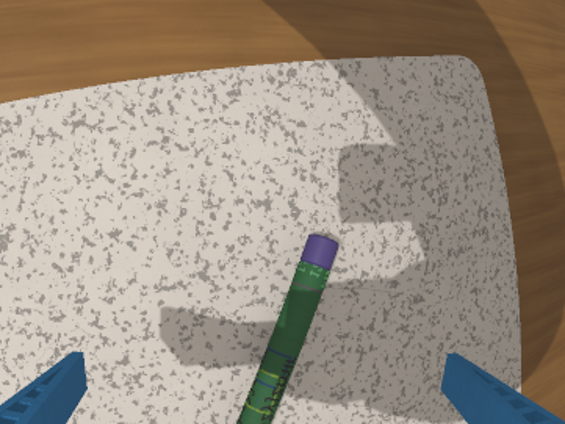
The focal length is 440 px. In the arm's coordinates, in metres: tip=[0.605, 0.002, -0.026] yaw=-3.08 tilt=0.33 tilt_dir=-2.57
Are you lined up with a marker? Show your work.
Marker: at (277, 360)
Going straight down, the gripper lands at: (212, 328)
Error right in the image: about 0.025 m
Error up in the image: about -0.013 m
Image right, in the arm's axes = (cos(yaw), sin(yaw)) = (cos(-3.08), sin(-3.08)) = (-0.998, -0.062)
Image up, in the arm's axes = (-sin(yaw), cos(yaw)) = (0.062, -0.998)
Move = error right * image right + error up * image up = 0.025 * (-0.998, -0.062) + (-0.013) * (0.062, -0.998) = (-0.026, 0.011) m
Goal = tip + move = (0.605, 0.002) + (-0.026, 0.011) = (0.579, 0.013) m
Length of the move = sqrt((-0.026)^2 + 0.011^2) = 0.028 m
Lined up (within 0.02 m)? 0.028 >= 0.02, so no
